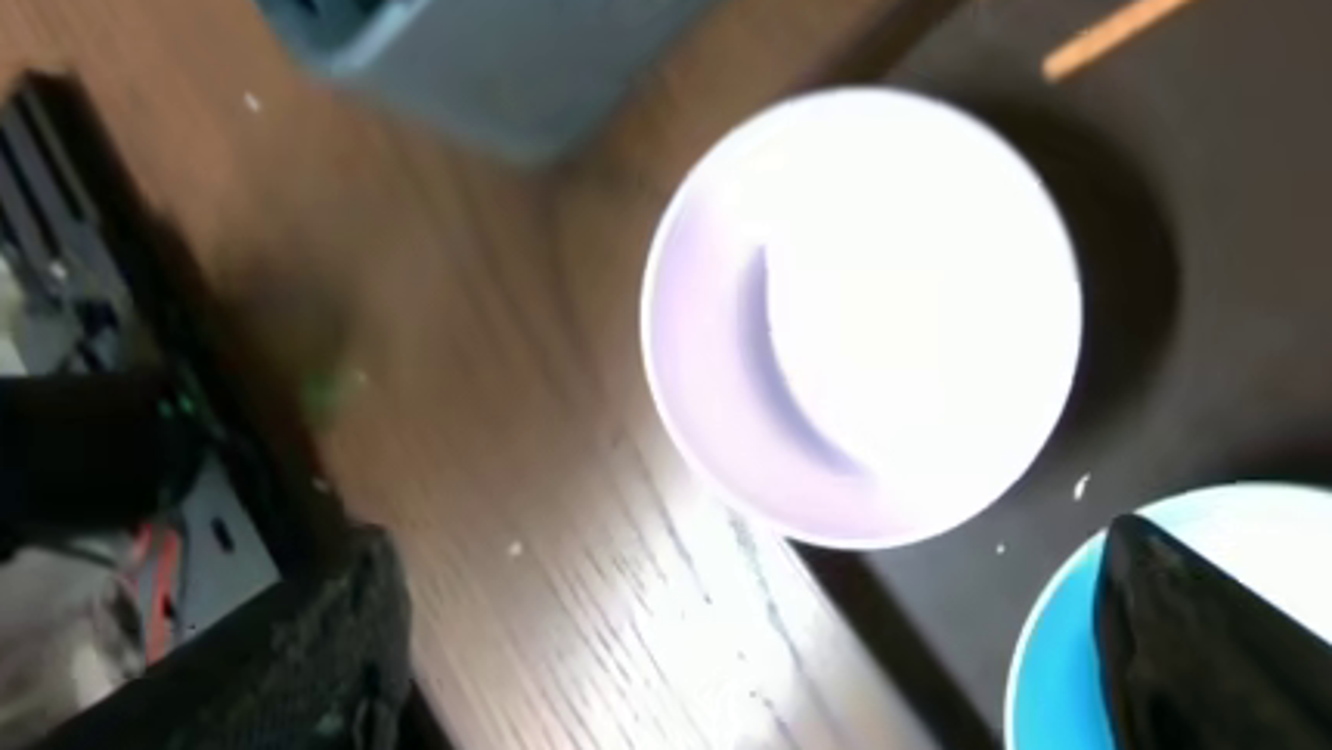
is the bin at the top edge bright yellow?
no, it's grey-blue
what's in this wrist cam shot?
A pale pinkish-white bowl and a blue one, partly hidden by a gripper finger, sit by a dark mat on a wooden surface, with a grey-blue bin and an orange stick at the top and some hardware on the left.
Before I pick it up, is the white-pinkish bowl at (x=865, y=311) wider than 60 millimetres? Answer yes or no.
Yes
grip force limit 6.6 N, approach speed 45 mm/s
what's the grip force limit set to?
6.6 N
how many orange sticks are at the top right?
just one
